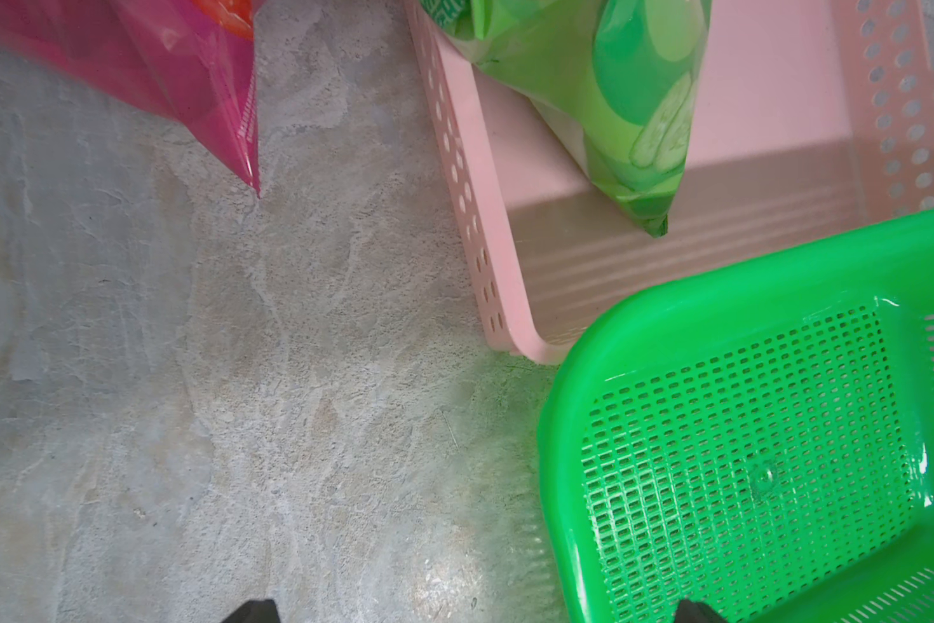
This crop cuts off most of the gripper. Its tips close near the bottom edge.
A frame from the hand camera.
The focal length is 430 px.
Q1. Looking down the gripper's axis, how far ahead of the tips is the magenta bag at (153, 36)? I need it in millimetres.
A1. Roughly 95 millimetres.

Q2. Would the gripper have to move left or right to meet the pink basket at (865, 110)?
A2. Right.

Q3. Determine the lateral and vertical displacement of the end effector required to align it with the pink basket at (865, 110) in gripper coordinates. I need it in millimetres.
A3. 275 millimetres to the right, 105 millimetres up.

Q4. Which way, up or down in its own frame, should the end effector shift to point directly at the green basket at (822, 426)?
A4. Down.

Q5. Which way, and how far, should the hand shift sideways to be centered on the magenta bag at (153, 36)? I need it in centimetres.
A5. 9.9 centimetres to the left.

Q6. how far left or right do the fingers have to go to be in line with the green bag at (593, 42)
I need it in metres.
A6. 0.034 metres to the right.

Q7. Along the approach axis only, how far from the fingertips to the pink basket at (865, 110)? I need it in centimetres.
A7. Roughly 28.7 centimetres.

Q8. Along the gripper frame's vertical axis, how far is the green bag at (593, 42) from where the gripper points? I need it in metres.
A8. 0.112 metres up.

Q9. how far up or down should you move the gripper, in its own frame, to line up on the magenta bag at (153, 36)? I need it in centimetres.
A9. 11.4 centimetres up.

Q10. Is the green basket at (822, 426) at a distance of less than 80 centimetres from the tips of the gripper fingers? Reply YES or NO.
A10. YES.

